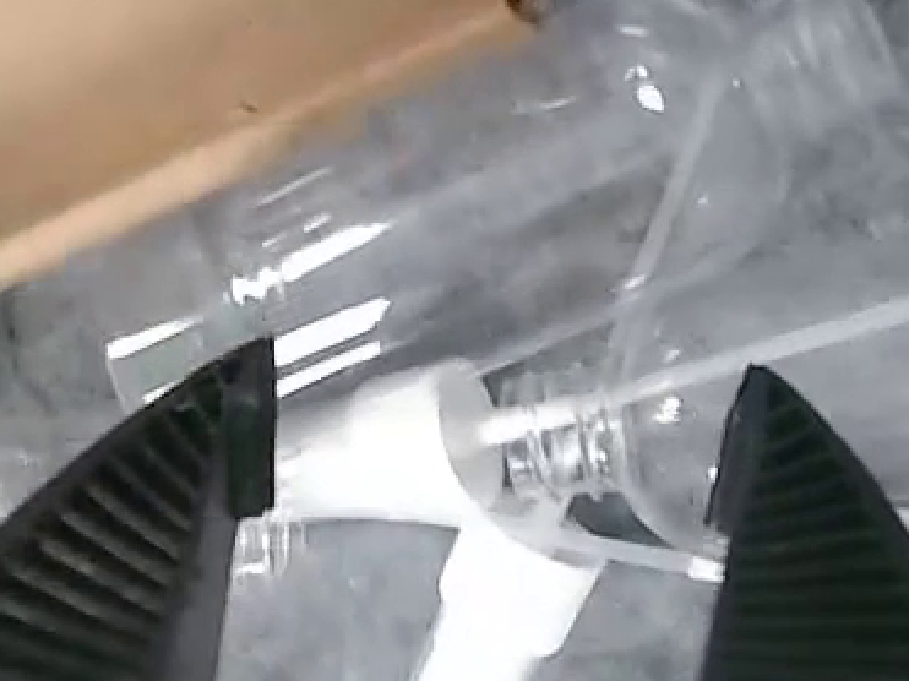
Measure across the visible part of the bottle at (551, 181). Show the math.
Actual span ≈ 14.2 cm
Edge pixels: (114, 383), (877, 32)
Apparent span = √((877 − 114)² + (383 − 32)²) = 840 px
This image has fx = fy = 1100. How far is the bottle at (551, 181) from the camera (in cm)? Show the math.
Distance from the camera = focal length × actual span / apparent span = 1100 × 14.2 / 840 = 18.6 cm
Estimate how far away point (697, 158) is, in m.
0.17
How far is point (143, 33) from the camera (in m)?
0.20
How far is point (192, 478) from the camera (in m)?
0.11
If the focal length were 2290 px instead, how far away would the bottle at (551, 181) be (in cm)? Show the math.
Distance from the camera = focal length × actual span / apparent span = 2290 × 14.2 / 840 = 38.7 cm
